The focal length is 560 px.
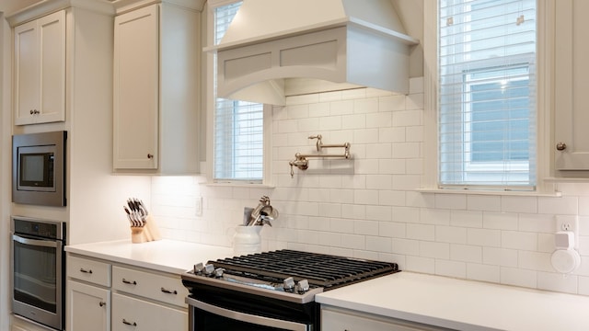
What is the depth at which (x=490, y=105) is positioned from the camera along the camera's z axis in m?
2.44

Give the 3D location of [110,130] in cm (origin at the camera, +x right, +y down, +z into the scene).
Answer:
(-124, -24, 375)

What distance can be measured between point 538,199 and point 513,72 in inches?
21.4

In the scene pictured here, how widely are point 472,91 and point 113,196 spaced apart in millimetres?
2447

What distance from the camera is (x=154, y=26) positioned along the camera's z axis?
3.48 metres

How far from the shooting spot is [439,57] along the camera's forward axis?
8.52 feet

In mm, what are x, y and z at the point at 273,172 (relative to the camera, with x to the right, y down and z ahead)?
(-121, 40, 3260)

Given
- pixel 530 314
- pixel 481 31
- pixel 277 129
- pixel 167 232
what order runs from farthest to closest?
pixel 167 232, pixel 277 129, pixel 481 31, pixel 530 314

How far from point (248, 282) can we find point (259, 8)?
1.34 metres

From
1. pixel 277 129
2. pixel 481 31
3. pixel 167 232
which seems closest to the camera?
pixel 481 31

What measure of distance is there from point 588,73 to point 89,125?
2.92m

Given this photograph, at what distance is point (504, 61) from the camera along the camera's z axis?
239cm

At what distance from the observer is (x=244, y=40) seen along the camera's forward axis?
2.73 meters

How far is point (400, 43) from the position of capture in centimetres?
264

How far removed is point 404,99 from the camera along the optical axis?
8.86 ft

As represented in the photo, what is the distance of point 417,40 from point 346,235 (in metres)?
1.05

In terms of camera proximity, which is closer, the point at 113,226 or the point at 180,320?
the point at 180,320

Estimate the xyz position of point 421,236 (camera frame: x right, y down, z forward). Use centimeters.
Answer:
(60, 34, 264)

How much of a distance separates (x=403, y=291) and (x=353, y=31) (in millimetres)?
1112

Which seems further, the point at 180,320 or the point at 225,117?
the point at 225,117

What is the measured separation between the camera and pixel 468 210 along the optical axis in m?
2.47

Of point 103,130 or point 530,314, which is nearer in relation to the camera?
point 530,314

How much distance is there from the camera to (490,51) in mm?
2441
